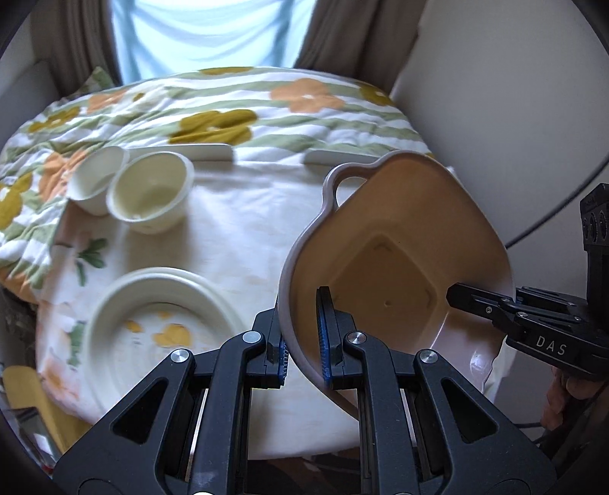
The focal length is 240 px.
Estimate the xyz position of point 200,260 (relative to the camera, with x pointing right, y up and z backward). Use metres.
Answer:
(-0.135, -0.017, -0.282)

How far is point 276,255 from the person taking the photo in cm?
30.7

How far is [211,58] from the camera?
929 millimetres

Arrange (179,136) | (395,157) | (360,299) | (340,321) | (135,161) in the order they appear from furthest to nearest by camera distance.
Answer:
(179,136)
(135,161)
(360,299)
(395,157)
(340,321)

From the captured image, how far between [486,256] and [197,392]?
21.0 cm

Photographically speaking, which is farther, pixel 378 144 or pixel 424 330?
pixel 378 144

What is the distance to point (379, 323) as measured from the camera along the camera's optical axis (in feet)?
0.557

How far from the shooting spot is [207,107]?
731 millimetres

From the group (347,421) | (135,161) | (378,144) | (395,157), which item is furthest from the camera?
(378,144)

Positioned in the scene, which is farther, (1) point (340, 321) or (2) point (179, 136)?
(2) point (179, 136)

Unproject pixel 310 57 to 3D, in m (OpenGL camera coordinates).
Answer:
(0.036, 1.081, -1.016)

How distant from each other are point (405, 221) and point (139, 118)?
1038mm

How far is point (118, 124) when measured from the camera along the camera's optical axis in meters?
0.632

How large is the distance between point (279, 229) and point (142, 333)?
0.228 meters

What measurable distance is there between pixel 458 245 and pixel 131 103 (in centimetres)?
120.1

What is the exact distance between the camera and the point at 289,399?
0.216 metres

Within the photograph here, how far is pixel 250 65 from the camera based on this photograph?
1.057 metres

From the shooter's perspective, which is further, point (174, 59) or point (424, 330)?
point (174, 59)

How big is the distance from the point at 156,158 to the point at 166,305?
21.0 centimetres

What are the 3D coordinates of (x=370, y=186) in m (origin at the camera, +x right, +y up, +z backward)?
(0.040, 0.036, -0.134)

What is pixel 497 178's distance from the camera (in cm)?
60.4

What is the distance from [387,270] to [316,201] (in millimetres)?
208

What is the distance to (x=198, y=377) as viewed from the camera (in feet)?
0.210
